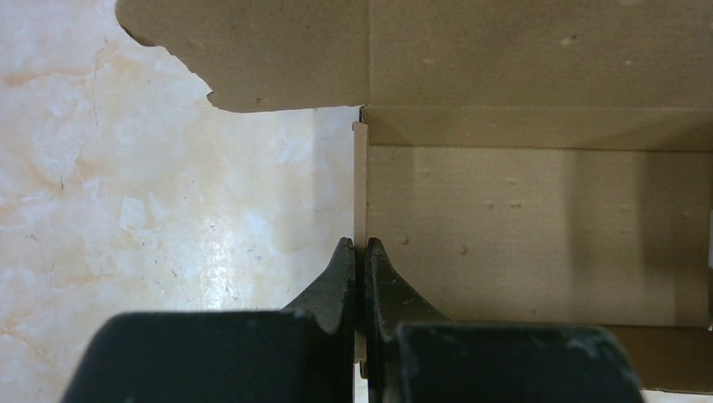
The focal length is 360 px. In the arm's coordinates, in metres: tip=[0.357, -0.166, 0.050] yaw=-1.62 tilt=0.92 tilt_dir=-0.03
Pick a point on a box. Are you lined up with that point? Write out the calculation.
Box: at (533, 132)
Spot straight below the gripper: (364, 243)
Offset right in the image ~ 0.073 m
Offset up in the image ~ 0.050 m
Image right, in the arm's axes = (cos(yaw), sin(yaw)) = (cos(-1.62), sin(-1.62)) = (-0.049, -0.999)
Image up, in the arm's axes = (-sin(yaw), cos(yaw)) = (0.999, -0.049)
Move = offset right * image right + offset up * image up = 0.073 * (-0.049, -0.999) + 0.050 * (0.999, -0.049) = (0.046, -0.075) m
New position = tip + move = (0.357, -0.166) + (0.046, -0.075) = (0.403, -0.241) m
Distance to move = sqrt(0.046**2 + (-0.075)**2) = 0.088 m
Lined up (within 0.02 m)? 0.088 >= 0.02, so no
